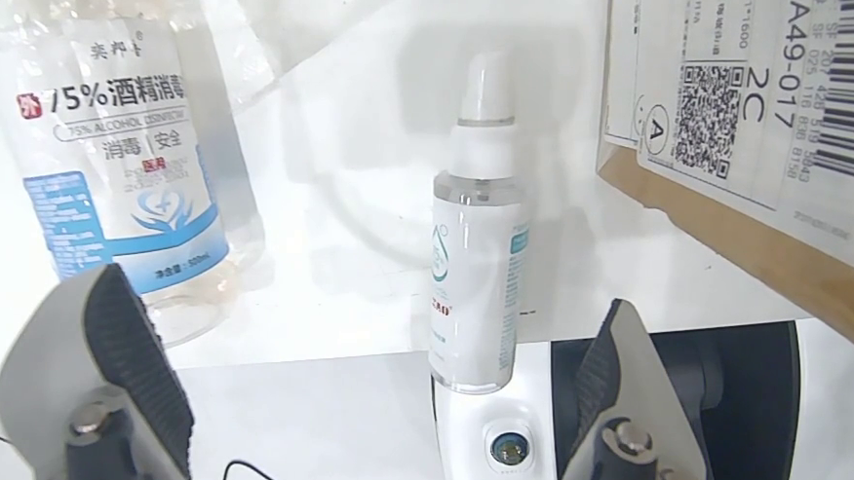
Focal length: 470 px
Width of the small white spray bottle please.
36 mm
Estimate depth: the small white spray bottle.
173 mm
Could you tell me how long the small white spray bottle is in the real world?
137 mm
